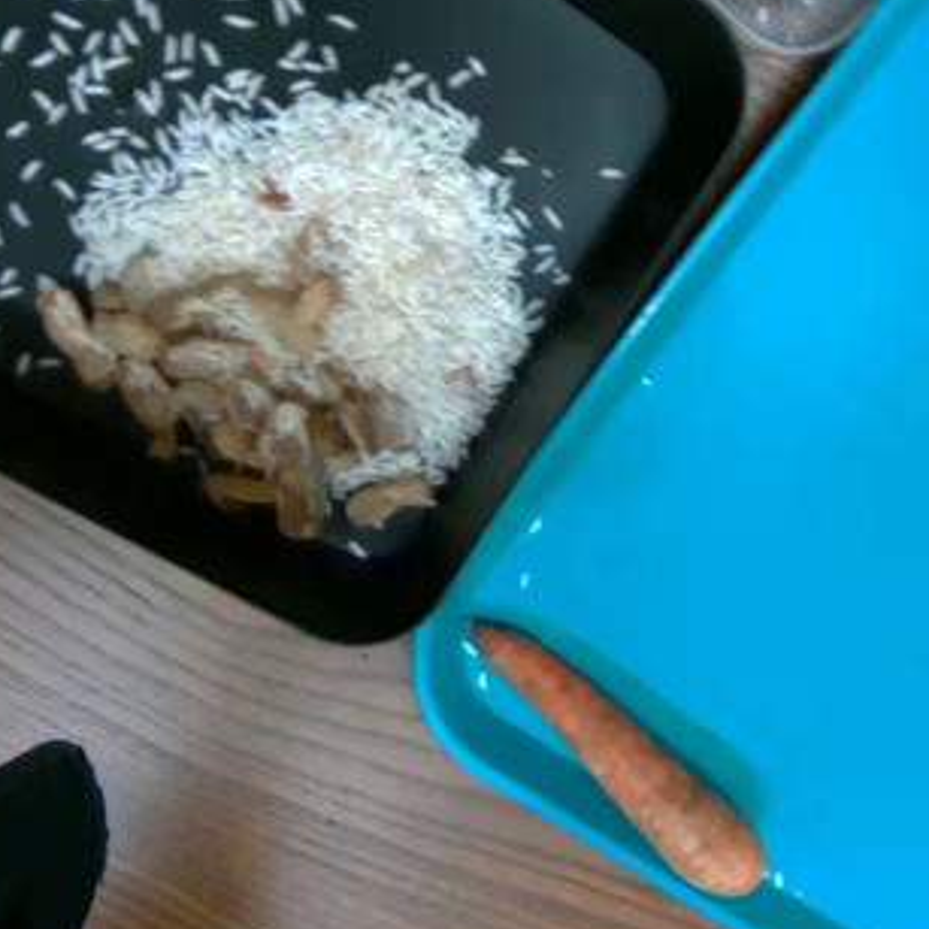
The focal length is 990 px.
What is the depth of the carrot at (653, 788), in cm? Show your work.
Actual span ≈ 11.7 cm
Edges: (489, 624), (753, 887)
Span in the image = √((753 - 489)² + (887 - 624)²) = 373 px
Depth = focal length · actual span / span in the image = 990 · 11.7 / 373 = 31.1 cm
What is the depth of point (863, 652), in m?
0.322
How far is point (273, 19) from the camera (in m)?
0.256
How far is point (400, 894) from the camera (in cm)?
32.8
